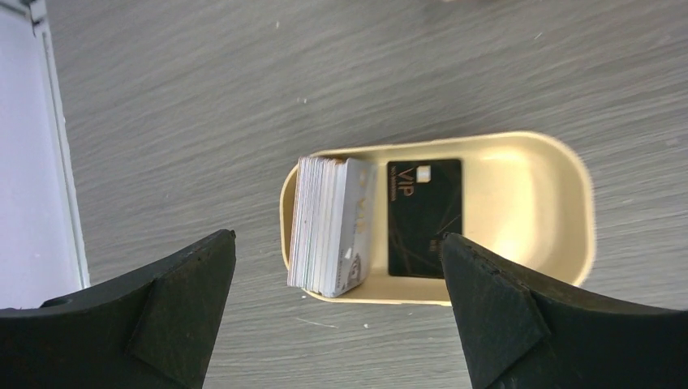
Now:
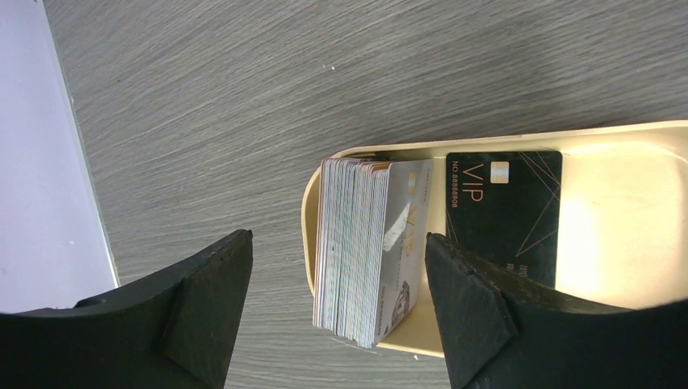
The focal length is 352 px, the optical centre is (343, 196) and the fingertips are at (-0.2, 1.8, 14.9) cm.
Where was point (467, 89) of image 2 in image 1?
[401, 118]
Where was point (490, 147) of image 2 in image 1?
[416, 154]
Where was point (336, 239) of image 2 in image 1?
[307, 217]
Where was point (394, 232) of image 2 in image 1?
[350, 214]
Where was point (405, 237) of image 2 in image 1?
[357, 218]
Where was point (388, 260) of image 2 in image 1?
[345, 234]
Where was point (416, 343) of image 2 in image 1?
[366, 297]
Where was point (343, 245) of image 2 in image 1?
[312, 221]
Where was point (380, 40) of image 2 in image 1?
[340, 82]
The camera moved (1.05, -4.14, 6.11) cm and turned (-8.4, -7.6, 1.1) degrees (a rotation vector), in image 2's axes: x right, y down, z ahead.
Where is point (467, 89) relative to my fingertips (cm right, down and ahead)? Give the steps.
In image 1: (401, 118)
Lens distortion: small
With the camera's turn undone = (401, 118) rotated by (8.4, 7.6, -1.1) degrees = (452, 56)
Parallax in y = 56 − 89 = -33 px
Pixels from centre = 56 − 196 = -140 px
Depth = (focal length × move down − pixels from centre × move ahead) ÷ parallax = (352 × (-4.14) − (-140) × 6.11) ÷ (-33) = (-1457.28 − (-855.4)) ÷ (-33) = -601.88 ÷ (-33) = 18.2 cm
Right of the camera = (x − centre x) × depth ÷ focal length = (467 − 343) × 18.2 ÷ 352 = 6.4 cm
Down from the camera = (y − centre y) × depth ÷ focal length = (89 − 196) × 18.2 ÷ 352 = -5.5 cm
From the fingertips = (right, down, depth) − fingertips = (6.4, -5.5, 18.2) − (-0.2, 1.8, 14.9) = (6.6, -7.3, 3.3) cm
Between the fingers? no
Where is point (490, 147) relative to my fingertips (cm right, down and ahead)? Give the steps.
In image 1: (416, 154)
Lens distortion: small
With the camera's turn undone = (416, 154) rotated by (8.4, 7.6, -1.1) degrees = (468, 96)
Parallax in y = 96 − 147 = -51 px
Pixels from centre = 96 − 196 = -100 px
Depth = (focal length × move down − pixels from centre × move ahead) ÷ parallax = (352 × (-4.14) − (-100) × 6.11) ÷ (-51) = (-1457.28 − (-611)) ÷ (-51) = -846.28 ÷ (-51) = 16.6 cm
Right of the camera = (x − centre x) × depth ÷ focal length = (490 − 343) × 16.6 ÷ 352 = 6.9 cm
Down from the camera = (y − centre y) × depth ÷ focal length = (147 − 196) × 16.6 ÷ 352 = -2.3 cm
From the fingertips = (right, down, depth) − fingertips = (6.9, -2.3, 16.6) − (-0.2, 1.8, 14.9) = (7.1, -4.1, 1.7) cm
Between the fingers? no
